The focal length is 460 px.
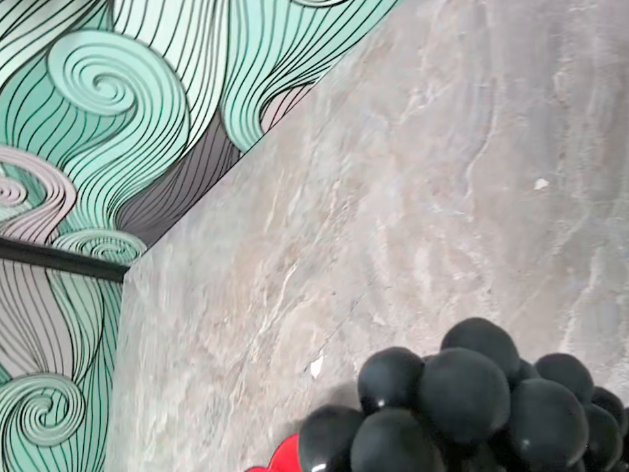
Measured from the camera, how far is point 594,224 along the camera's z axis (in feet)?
0.899

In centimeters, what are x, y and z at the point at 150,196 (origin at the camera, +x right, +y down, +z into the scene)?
(-27.2, -6.1, 78.4)

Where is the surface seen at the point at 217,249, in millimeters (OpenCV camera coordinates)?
(-135, 19, 654)

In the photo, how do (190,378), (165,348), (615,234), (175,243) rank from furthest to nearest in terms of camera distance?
(175,243) → (165,348) → (190,378) → (615,234)

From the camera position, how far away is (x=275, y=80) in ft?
1.945

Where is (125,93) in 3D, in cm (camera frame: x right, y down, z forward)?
(-24.1, -17.0, 60.4)

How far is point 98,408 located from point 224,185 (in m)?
0.496

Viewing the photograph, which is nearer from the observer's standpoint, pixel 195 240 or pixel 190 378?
pixel 190 378

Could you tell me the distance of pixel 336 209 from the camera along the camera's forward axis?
467mm

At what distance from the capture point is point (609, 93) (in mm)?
288

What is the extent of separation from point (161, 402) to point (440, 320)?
1.594ft

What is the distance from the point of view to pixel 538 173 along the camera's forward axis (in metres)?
0.311

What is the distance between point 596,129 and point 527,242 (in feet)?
0.256

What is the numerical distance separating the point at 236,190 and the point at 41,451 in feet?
1.807

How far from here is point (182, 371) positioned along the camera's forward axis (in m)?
0.647

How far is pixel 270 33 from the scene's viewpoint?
538 millimetres

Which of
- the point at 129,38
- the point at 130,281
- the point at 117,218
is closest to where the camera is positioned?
the point at 129,38

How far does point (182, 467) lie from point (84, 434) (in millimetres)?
361

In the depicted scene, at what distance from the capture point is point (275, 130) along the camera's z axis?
60.4 cm

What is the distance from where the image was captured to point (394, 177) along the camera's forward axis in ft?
1.366

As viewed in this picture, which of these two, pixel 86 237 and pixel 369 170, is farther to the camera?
pixel 86 237

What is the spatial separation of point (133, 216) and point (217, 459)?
46.0 cm

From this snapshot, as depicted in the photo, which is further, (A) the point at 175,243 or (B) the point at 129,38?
(A) the point at 175,243
